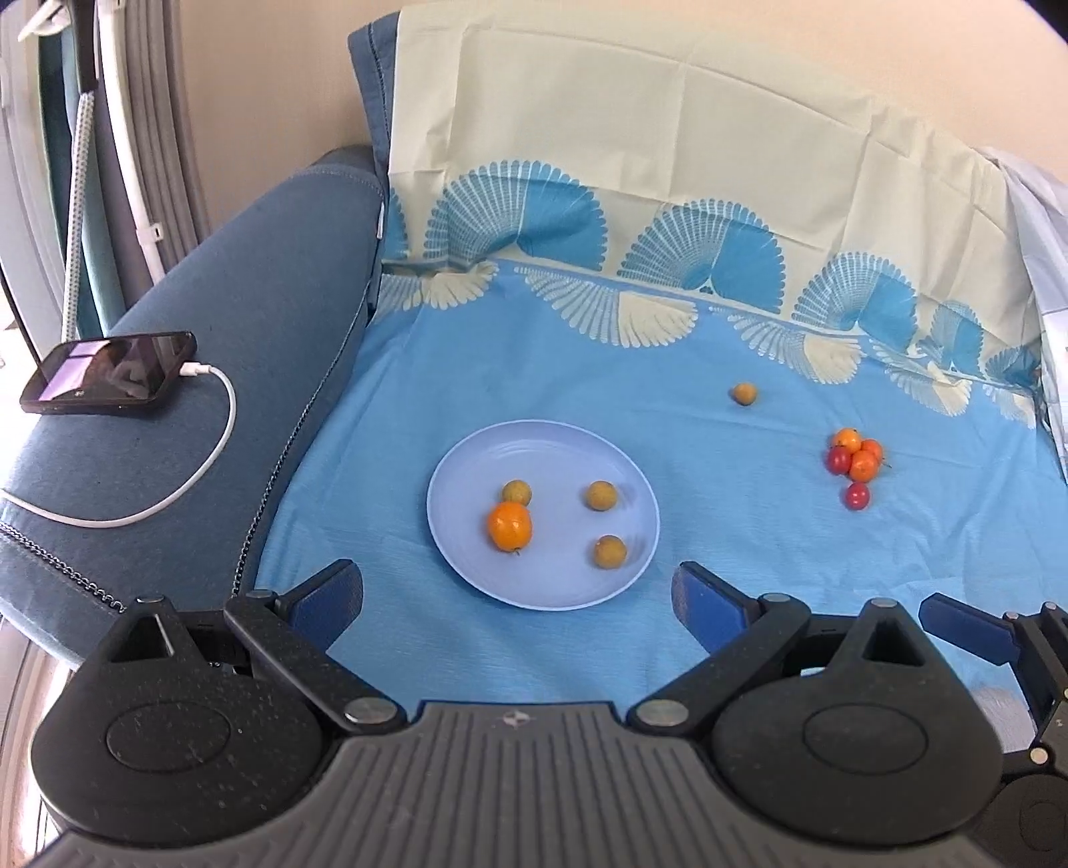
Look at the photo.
<question>Can I get the width of the pale blue plate at [620, 467]?</question>
<answer>19.4 centimeters.</answer>
<question>which is nearer, the blue sofa armrest at [266, 300] or the phone at [111, 373]</question>
<answer>The phone.</answer>
<question>Estimate depth: the pale blue plate at [620, 467].</question>
<answer>45.1 centimeters.</answer>
